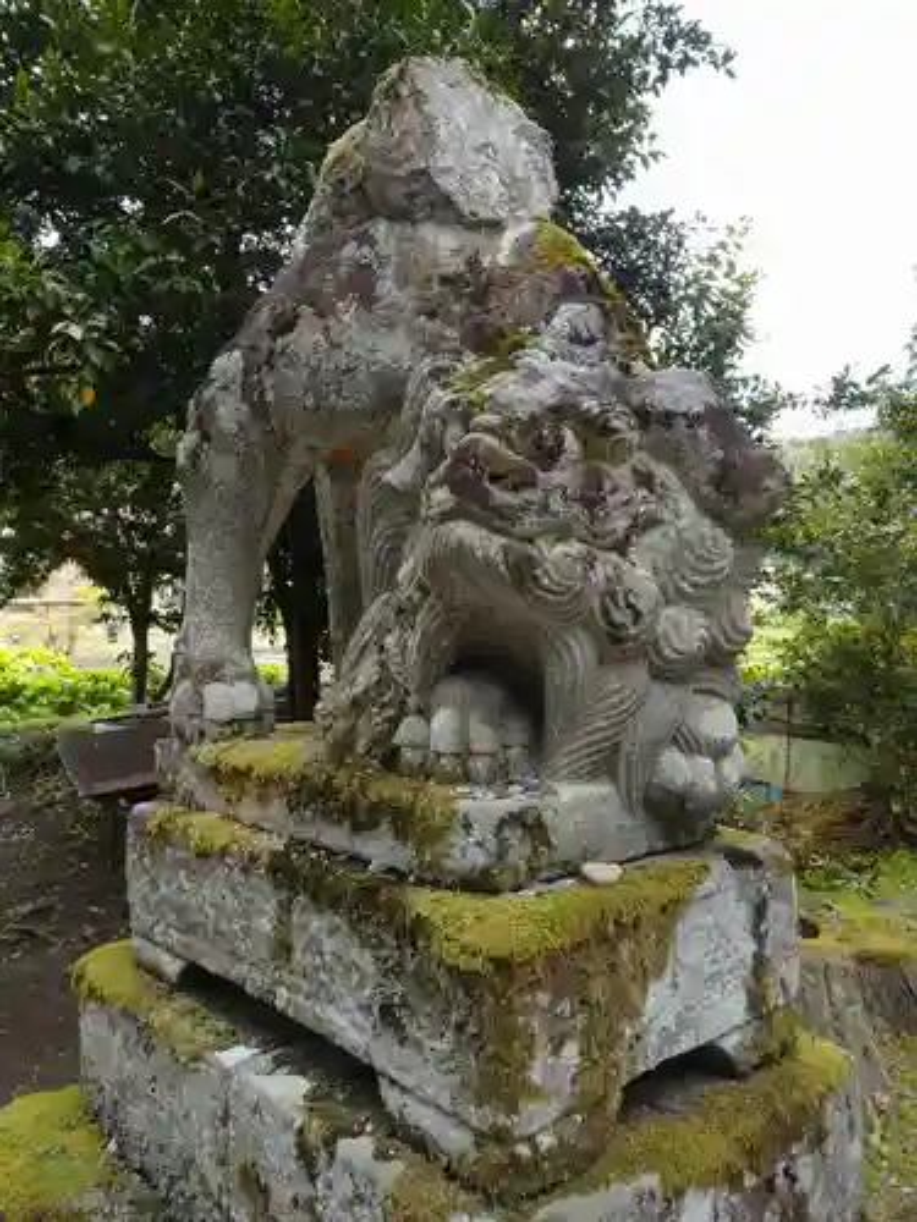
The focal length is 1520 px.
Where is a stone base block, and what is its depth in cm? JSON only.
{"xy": [480, 978], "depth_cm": 143.9}
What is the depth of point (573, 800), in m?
1.586
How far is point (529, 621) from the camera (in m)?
1.586
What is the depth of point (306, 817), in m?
1.749
